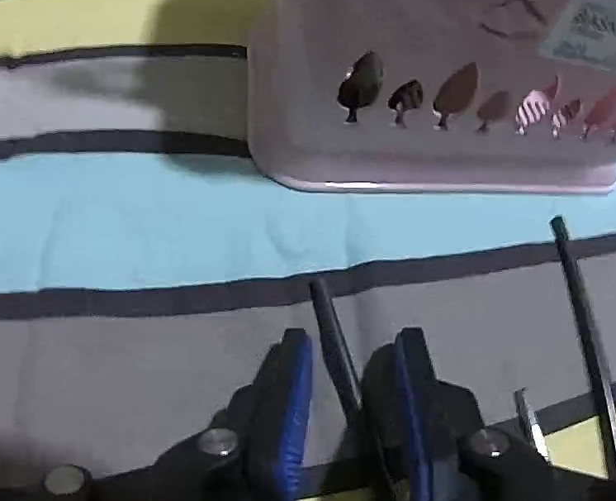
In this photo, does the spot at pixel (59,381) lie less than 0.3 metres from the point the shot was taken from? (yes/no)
Yes

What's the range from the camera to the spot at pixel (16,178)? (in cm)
13.8

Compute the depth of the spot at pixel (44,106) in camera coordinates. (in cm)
15.3

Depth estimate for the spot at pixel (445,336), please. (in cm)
13.3

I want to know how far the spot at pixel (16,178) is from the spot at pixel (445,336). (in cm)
13.5

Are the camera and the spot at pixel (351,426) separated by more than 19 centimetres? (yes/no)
No

